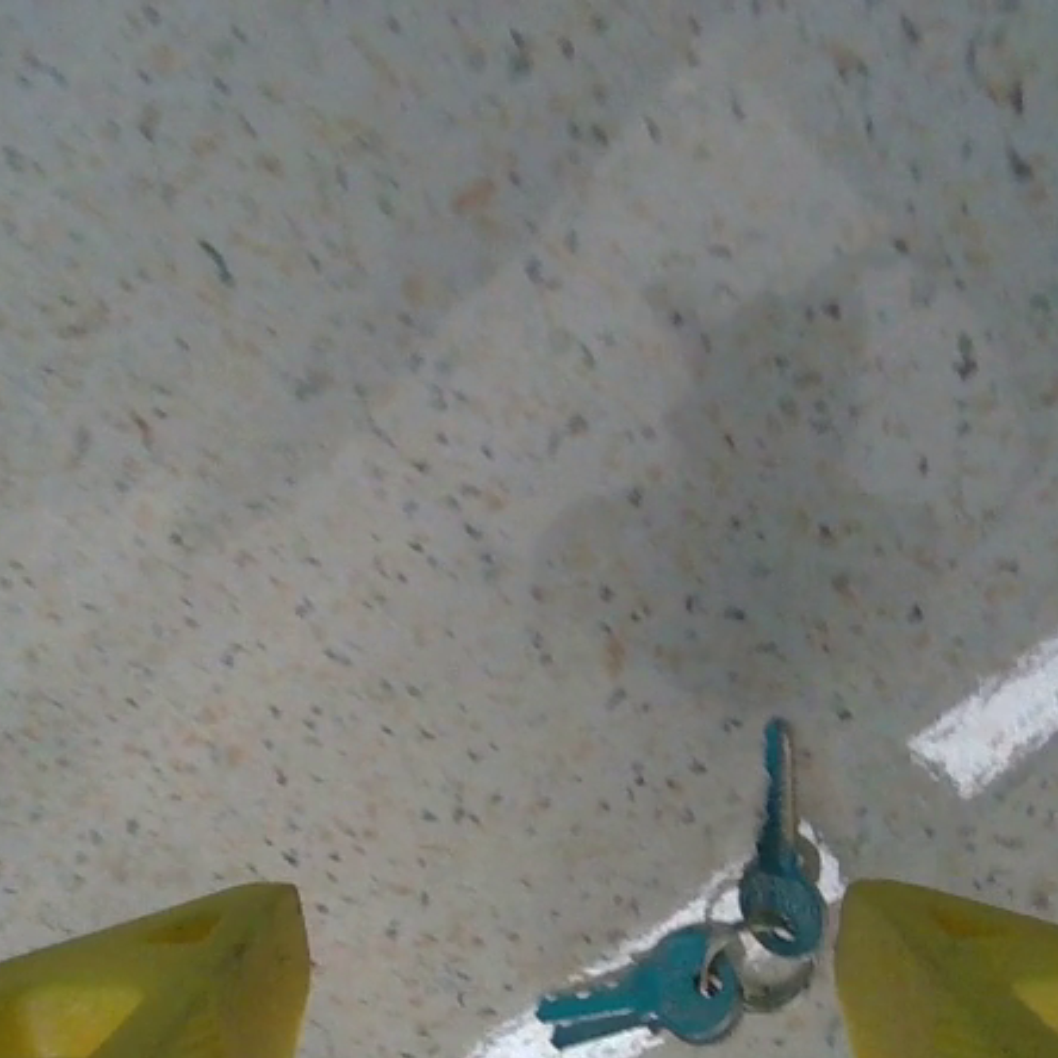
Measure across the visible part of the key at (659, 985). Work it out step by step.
Real size ≈ 3.2 cm
Opposite edges: (569, 990), (741, 982)
Size in the image = √((741 − 569)² + (990 − 982)²) = 172 px
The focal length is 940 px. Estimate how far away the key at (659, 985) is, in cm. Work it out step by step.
Depth = focal length × real size ÷ size in the image = 940 × 3.2 ÷ 172 = 17.5 cm
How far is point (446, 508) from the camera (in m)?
0.16
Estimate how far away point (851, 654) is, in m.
0.15
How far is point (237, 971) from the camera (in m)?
0.08
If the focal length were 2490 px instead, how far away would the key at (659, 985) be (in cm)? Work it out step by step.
Depth = focal length × real size ÷ size in the image = 2490 × 3.2 ÷ 172 = 46.3 cm
